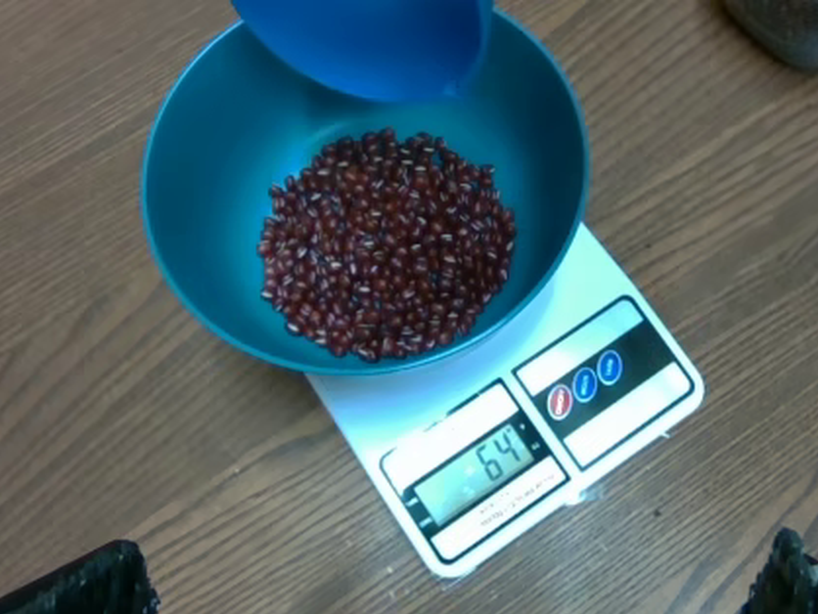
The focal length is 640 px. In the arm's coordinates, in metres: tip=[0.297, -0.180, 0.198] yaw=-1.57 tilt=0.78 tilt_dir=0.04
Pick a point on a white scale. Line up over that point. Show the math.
White scale: pixel (488, 431)
Spot straight below the gripper: (473, 569)
Gap right in the image ~ 0.007 m
Gap up in the image ~ 0.060 m
Image right, in the arm's axes = (cos(yaw), sin(yaw)) = (cos(-1.57), sin(-1.57)) = (0.001, -1.000)
Image up, in the arm's axes = (-sin(yaw), cos(yaw)) = (1.000, 0.001)
Move = gap right * image right + gap up * image up = 0.007 * (0.001, -1.000) + 0.060 * (1.000, 0.001) = (0.060, -0.007) m
Target = tip + move = (0.297, -0.180) + (0.060, -0.007) = (0.357, -0.187) m
Length of the move = sqrt(0.060**2 + (-0.007)**2) = 0.060 m
Lined up before the move (within 0.02 m)? 0.060 >= 0.02, so no
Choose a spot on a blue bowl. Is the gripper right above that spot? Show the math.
Blue bowl: pixel (249, 118)
Spot straight below the gripper: (473, 569)
Gap right in the image ~ -0.099 m
Gap up in the image ~ 0.188 m
Image right, in the arm's axes = (cos(yaw), sin(yaw)) = (cos(-1.57), sin(-1.57)) = (0.001, -1.000)
Image up, in the arm's axes = (-sin(yaw), cos(yaw)) = (1.000, 0.001)
Move = gap right * image right + gap up * image up = -0.099 * (0.001, -1.000) + 0.188 * (1.000, 0.001) = (0.188, 0.099) m
Target = tip + move = (0.297, -0.180) + (0.188, 0.099) = (0.485, -0.081) m
Length of the move = sqrt(0.188**2 + 0.099**2) = 0.212 m
Lined up (within 0.02 m)? 0.212 >= 0.02, so no
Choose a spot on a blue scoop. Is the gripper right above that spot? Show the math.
Blue scoop: pixel (374, 65)
Spot straight below the gripper: (473, 569)
Gap right in the image ~ -0.040 m
Gap up in the image ~ 0.195 m
Image right, in the arm's axes = (cos(yaw), sin(yaw)) = (cos(-1.57), sin(-1.57)) = (0.001, -1.000)
Image up, in the arm's axes = (-sin(yaw), cos(yaw)) = (1.000, 0.001)
Move = gap right * image right + gap up * image up = -0.040 * (0.001, -1.000) + 0.195 * (1.000, 0.001) = (0.195, 0.040) m
Target = tip + move = (0.297, -0.180) + (0.195, 0.040) = (0.492, -0.140) m
Length of the move = sqrt(0.195**2 + 0.040**2) = 0.199 m
Lined up (within 0.02 m)? 0.199 >= 0.02, so no
